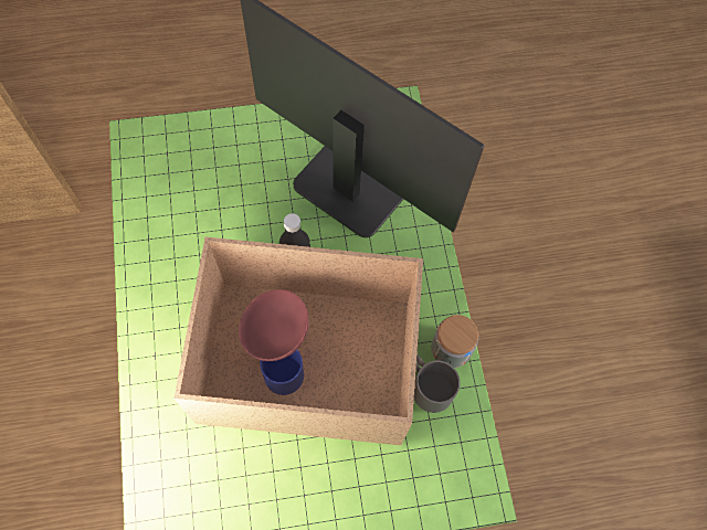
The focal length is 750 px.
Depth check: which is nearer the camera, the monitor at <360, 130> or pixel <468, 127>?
monitor at <360, 130>
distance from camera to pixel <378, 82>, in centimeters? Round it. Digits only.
127
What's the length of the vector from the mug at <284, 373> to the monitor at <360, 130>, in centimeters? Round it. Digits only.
50
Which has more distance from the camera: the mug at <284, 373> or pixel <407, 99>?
mug at <284, 373>
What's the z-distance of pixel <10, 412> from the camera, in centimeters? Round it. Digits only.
240
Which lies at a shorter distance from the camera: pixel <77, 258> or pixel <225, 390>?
pixel <225, 390>
